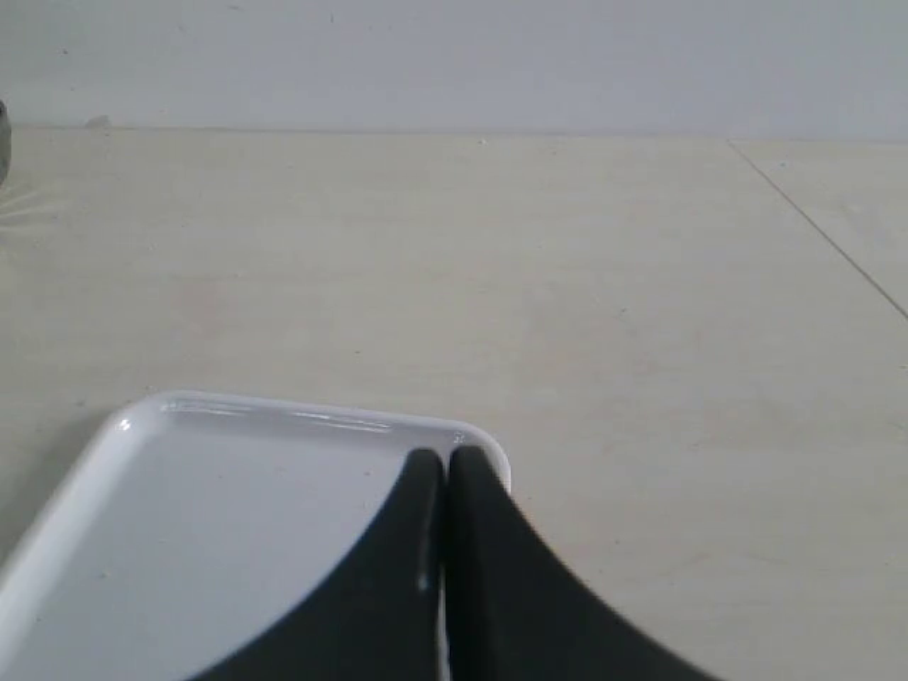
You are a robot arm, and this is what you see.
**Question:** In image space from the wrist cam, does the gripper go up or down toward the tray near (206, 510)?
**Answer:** Down.

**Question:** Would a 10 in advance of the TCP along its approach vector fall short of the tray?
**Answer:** No.

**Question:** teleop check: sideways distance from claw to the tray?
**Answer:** 4.2 in to the left.

